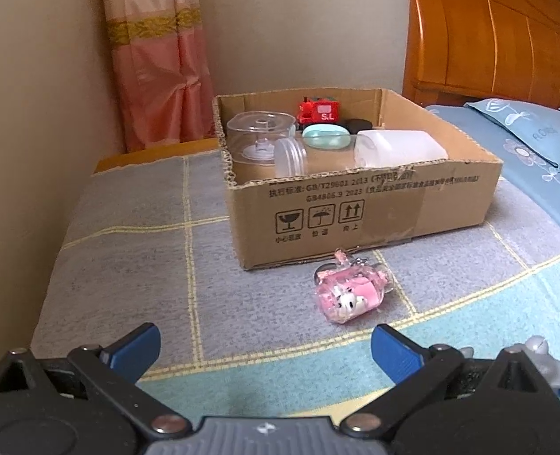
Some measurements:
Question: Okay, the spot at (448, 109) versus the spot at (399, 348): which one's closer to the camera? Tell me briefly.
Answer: That would be the spot at (399, 348).

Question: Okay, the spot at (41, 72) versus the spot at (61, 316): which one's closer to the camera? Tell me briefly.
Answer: That would be the spot at (61, 316).

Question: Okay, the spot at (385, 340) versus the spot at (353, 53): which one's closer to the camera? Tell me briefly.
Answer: That would be the spot at (385, 340).

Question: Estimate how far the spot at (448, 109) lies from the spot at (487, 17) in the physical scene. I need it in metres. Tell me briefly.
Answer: 0.444 m or so.

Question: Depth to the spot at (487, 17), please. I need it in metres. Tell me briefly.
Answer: Looks like 0.845 m.

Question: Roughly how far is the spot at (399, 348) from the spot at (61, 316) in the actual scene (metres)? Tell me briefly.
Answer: I'd say 0.231 m.

